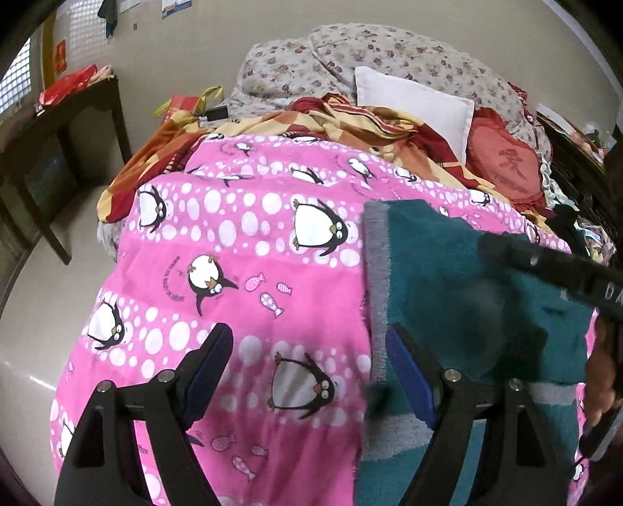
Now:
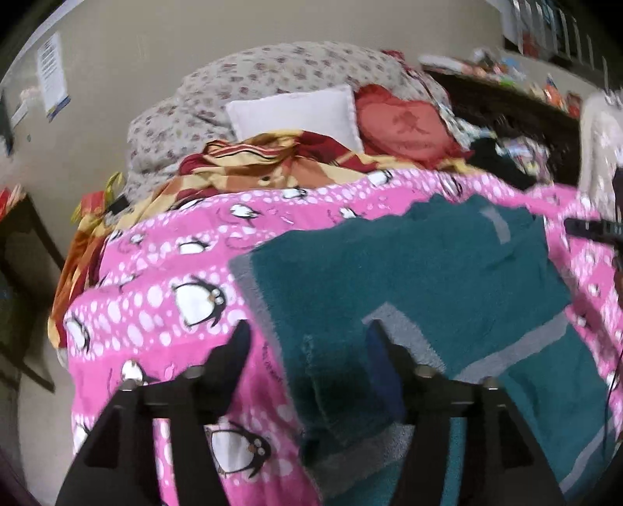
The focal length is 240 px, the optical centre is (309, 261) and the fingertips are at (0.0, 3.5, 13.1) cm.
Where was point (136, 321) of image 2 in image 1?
[237, 219]
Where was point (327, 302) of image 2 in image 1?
[435, 273]
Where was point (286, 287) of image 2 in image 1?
[410, 249]
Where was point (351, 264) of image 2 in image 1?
[461, 250]
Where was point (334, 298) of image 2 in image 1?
[440, 273]
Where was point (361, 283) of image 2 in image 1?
[463, 270]
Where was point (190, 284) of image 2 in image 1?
[315, 207]
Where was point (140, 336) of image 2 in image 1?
[234, 235]
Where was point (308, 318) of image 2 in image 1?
[417, 280]
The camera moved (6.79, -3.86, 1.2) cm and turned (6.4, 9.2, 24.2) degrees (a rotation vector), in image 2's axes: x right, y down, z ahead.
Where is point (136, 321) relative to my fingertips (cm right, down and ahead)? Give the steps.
Same point in image 1: (237, 219)
Lens distortion: too large to triangulate
Depth by eye ~ 18.9 cm
Right of the camera ~ -17.2 cm
Down from the camera ~ 6.0 cm
From the fingertips = (right, down, depth) - fingertips = (-17.2, 6.0, 18.9) - (0.0, 3.5, 13.1) = (-17.2, 2.5, 5.8) cm
Between the fingers? no
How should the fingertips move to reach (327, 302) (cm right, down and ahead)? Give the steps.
Same point in image 1: (435, 273)
Lens distortion: too large to triangulate
Depth by eye ~ 19.4 cm
Right of the camera = (x - centre x) * depth / focal length = (327 - 309) * 19.4 / 240 = 1.5 cm
Down from the camera = (y - centre y) * depth / focal length = (302 - 261) * 19.4 / 240 = 3.3 cm
From the fingertips = (right, down, depth) - fingertips = (1.5, 3.3, 19.4) - (0.0, 3.5, 13.1) = (1.5, -0.2, 6.3) cm
Between the fingers? no
